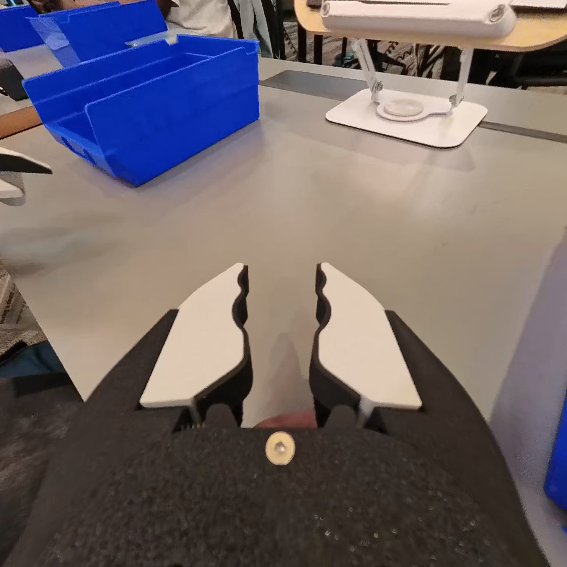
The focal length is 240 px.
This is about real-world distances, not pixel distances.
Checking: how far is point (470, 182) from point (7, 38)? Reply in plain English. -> Taking depth into account, point (470, 182) and point (7, 38) are 172.8 centimetres apart.
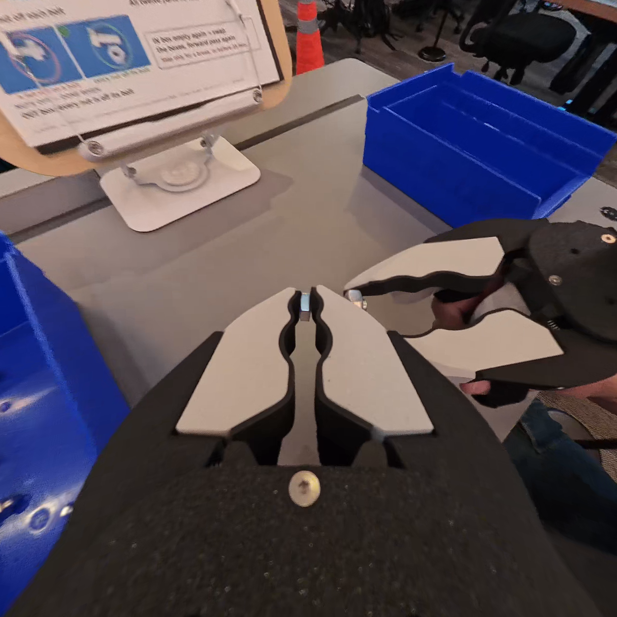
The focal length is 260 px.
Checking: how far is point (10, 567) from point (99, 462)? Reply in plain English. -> Taking depth into account, point (10, 567) and point (99, 462) are 29.9 centimetres apart.
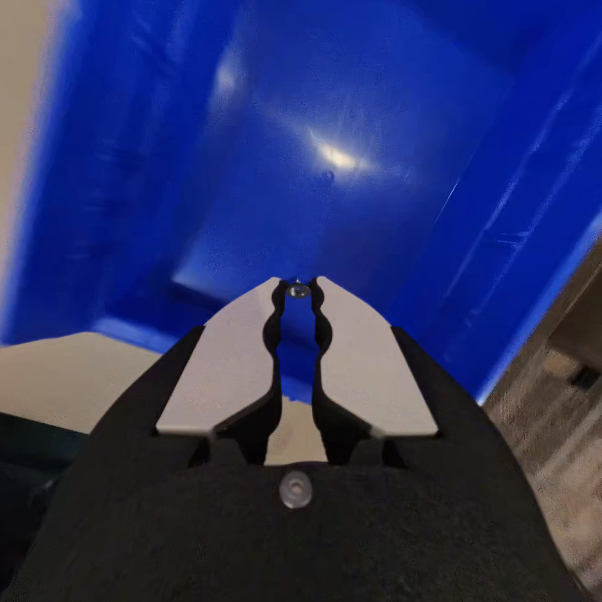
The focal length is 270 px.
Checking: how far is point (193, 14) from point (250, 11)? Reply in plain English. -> Taking depth into account, point (193, 14) and point (250, 11) are 5.6 centimetres apart.
